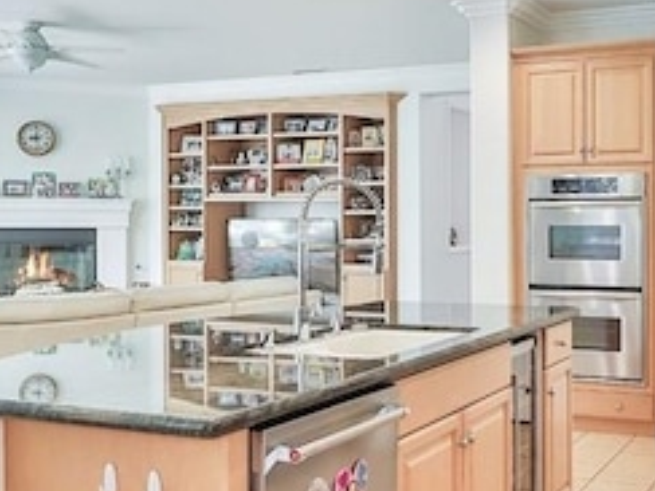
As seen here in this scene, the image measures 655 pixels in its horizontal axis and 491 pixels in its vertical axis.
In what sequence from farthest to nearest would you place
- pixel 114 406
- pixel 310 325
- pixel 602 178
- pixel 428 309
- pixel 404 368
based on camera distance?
pixel 602 178
pixel 428 309
pixel 310 325
pixel 404 368
pixel 114 406

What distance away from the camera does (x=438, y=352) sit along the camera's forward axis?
97.2 inches

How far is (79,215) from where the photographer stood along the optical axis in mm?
8995

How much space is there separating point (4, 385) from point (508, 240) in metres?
3.96

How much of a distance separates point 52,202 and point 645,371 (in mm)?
5836

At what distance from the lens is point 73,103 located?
30.2 ft

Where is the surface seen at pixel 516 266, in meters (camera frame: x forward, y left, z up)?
(5.58, -1.16, -0.13)

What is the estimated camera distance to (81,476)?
74.2 inches

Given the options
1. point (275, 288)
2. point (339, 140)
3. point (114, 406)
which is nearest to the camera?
point (114, 406)

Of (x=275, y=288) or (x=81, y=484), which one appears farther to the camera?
(x=275, y=288)

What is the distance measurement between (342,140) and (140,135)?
6.99ft

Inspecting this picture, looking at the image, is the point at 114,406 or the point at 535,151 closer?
the point at 114,406

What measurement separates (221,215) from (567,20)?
12.8 ft

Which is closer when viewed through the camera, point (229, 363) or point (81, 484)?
point (81, 484)

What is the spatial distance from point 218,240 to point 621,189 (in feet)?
14.3

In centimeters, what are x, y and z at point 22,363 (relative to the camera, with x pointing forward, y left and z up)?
(237, 72, -29)

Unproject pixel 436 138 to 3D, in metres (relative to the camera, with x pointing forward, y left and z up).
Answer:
(7.78, -0.92, 0.88)

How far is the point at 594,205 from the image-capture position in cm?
535

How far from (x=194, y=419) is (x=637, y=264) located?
409cm

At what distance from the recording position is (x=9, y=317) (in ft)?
15.9

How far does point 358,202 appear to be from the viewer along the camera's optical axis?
8.04 metres

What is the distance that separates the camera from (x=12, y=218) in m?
9.04

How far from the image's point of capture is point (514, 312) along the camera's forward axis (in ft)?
11.9
